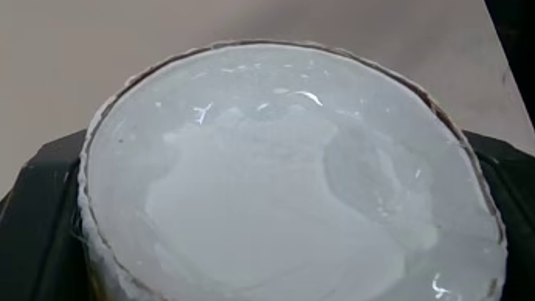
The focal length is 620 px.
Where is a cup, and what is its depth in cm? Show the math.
Pixel: (289, 197)
Opposite edges: (85, 258), (507, 252)
Size in the image = √((507 - 85)² + (258 - 252)²) = 422 px
Real size ≈ 4.5 cm
Distance from the camera = focal length × real size / size in the image = 620 × 4.5 / 422 = 6.6 cm
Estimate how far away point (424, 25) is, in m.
0.373
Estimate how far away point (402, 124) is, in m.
0.077
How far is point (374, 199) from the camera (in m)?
0.069
